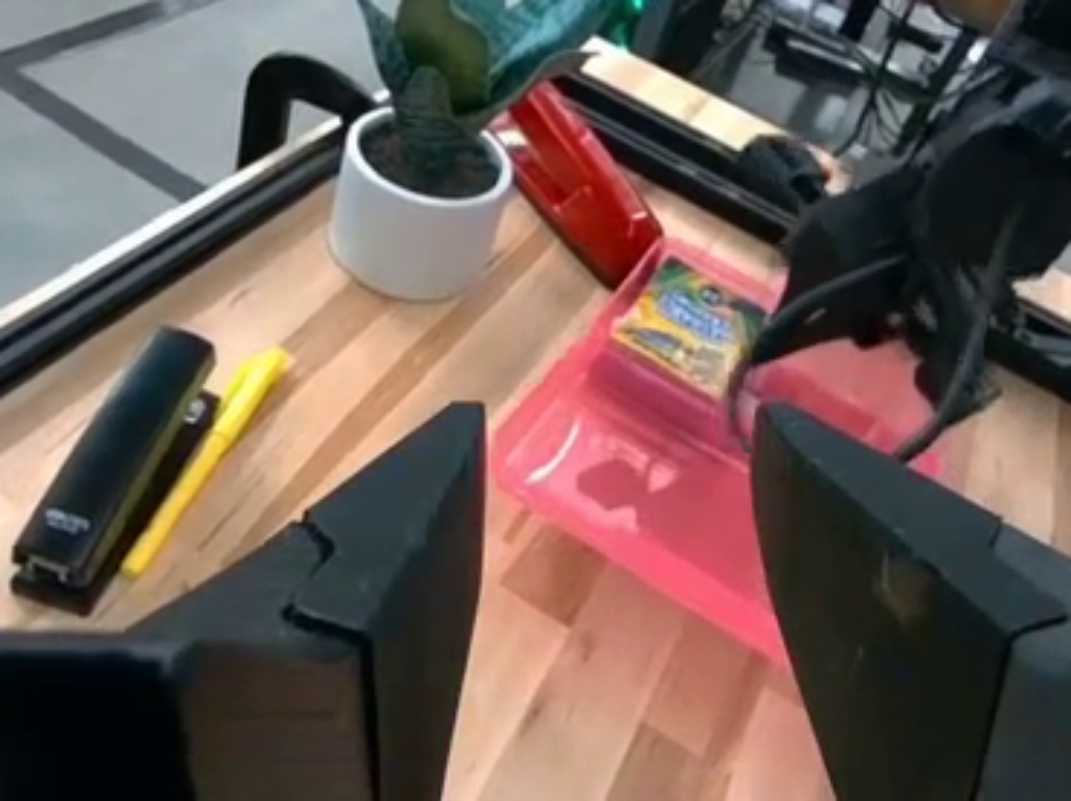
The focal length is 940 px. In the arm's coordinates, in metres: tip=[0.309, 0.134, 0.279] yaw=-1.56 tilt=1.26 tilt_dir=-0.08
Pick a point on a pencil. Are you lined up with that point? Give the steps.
Pencil: at (262, 367)
Spot straight below the gripper: below the picture
Gap right in the picture ≈ -0.086 m
Gap up in the picture ≈ 0.274 m
Picture right, in the arm's axes = (cos(yaw), sin(yaw)) = (cos(-1.56), sin(-1.56)) = (0.011, -1.000)
Picture up, in the arm's axes = (-sin(yaw), cos(yaw)) = (1.000, 0.011)
Move = gap right × picture right + gap up × picture up = -0.086 × (0.011, -1.000) + 0.274 × (1.000, 0.011) = (0.273, 0.089) m
New position = tip + move = (0.309, 0.134) + (0.273, 0.089) = (0.582, 0.223) m
Length of the move = √(0.273² + 0.089²) = 0.287 m
Lined up (within 0.02 m)? 0.287 ≥ 0.02, so no
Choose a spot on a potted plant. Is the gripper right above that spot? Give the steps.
Potted plant: at (462, 47)
Spot straight below the gripper: below the picture
Gap right in the picture ≈ -0.022 m
Gap up in the picture ≈ 0.358 m
Picture right, in the arm's axes = (cos(yaw), sin(yaw)) = (cos(-1.56), sin(-1.56)) = (0.011, -1.000)
Picture up, in the arm's axes = (-sin(yaw), cos(yaw)) = (1.000, 0.011)
Move = gap right × picture right + gap up × picture up = -0.022 × (0.011, -1.000) + 0.358 × (1.000, 0.011) = (0.358, 0.026) m
New position = tip + move = (0.309, 0.134) + (0.358, 0.026) = (0.667, 0.160) m
Length of the move = √(0.358² + 0.026²) = 0.359 m
Lined up (within 0.02 m)? 0.359 ≥ 0.02, so no
